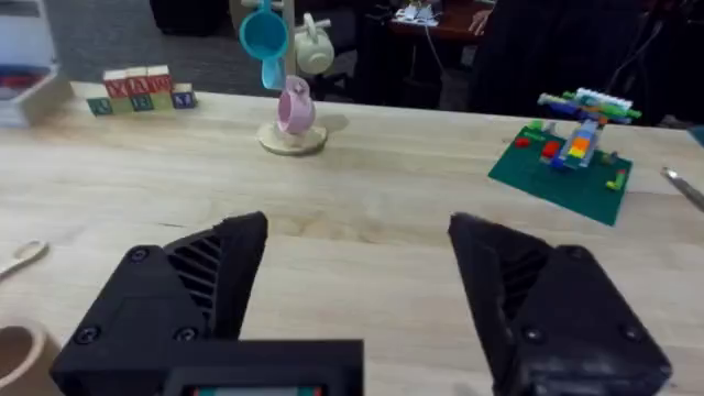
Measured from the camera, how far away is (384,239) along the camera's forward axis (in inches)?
18.04

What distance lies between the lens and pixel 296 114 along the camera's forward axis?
20.38 inches

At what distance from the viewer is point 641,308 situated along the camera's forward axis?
1.317ft

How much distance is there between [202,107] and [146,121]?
0.087 m

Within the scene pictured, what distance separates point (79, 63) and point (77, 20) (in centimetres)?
93.5

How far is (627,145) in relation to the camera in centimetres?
62.1

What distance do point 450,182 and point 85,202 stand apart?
456 millimetres

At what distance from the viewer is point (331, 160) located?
0.566 m

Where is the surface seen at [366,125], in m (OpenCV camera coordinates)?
(0.016, -0.105, 0.638)

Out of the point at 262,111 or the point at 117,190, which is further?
the point at 262,111

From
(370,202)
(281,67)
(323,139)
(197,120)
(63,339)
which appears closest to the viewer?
(63,339)

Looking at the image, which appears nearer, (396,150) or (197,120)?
(396,150)

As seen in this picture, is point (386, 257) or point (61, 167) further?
point (61, 167)

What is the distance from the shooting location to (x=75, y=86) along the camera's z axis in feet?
2.280

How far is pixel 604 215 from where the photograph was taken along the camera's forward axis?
19.68 inches

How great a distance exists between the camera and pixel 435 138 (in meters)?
0.618

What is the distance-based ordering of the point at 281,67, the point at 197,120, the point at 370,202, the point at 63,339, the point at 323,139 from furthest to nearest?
the point at 197,120 → the point at 323,139 → the point at 281,67 → the point at 370,202 → the point at 63,339

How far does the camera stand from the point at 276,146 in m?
0.569

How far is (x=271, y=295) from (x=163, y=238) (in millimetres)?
149

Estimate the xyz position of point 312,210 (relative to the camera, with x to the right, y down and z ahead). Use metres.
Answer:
(-0.053, 0.022, 0.488)

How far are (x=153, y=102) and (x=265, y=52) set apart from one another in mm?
257

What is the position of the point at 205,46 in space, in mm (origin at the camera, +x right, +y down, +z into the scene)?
(-1162, -1118, 3085)

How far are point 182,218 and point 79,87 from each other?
41.1 centimetres
